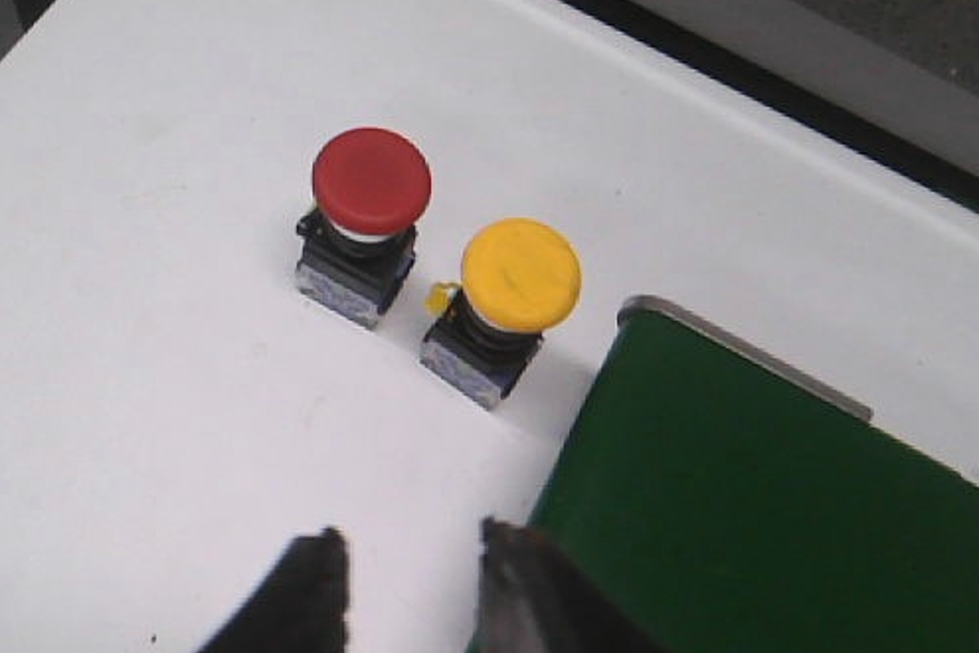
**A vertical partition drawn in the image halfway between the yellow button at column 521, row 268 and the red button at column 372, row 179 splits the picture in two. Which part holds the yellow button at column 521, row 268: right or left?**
Right

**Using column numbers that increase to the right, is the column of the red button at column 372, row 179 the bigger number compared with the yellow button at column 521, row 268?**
No

